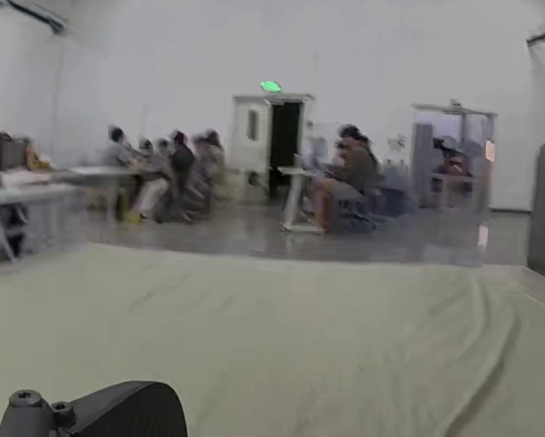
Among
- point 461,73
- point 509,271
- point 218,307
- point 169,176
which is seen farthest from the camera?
point 461,73

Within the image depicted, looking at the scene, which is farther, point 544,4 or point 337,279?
point 544,4

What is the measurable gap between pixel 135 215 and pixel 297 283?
13.970 feet

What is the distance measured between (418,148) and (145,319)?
6.81 metres

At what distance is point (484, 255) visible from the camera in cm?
353.7

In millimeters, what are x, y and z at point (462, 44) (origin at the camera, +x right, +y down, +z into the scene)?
(3544, -3465, 6264)

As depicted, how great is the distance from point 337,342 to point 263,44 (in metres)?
7.16

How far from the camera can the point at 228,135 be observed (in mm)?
7297

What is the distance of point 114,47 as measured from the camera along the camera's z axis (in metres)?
7.46

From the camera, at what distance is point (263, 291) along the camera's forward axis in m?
1.10

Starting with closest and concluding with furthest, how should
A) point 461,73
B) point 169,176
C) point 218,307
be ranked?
point 218,307 → point 169,176 → point 461,73

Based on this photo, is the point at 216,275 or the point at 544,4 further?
the point at 544,4

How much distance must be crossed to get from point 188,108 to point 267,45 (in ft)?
6.40

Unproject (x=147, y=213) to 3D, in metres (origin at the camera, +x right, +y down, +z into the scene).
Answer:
(-1.662, -0.056, 4.979)

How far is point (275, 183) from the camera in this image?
24.897 feet

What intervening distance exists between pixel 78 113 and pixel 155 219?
14.702ft

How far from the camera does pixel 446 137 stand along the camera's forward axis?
21.863 ft

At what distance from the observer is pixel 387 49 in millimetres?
6576

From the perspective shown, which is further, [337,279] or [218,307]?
[337,279]

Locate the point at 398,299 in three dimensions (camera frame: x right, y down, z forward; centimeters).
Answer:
(34.6, 23.2, 101.9)

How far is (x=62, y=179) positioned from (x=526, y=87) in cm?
779.7

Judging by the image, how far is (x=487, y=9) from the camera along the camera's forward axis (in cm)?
602.9

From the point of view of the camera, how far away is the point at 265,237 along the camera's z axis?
4356mm
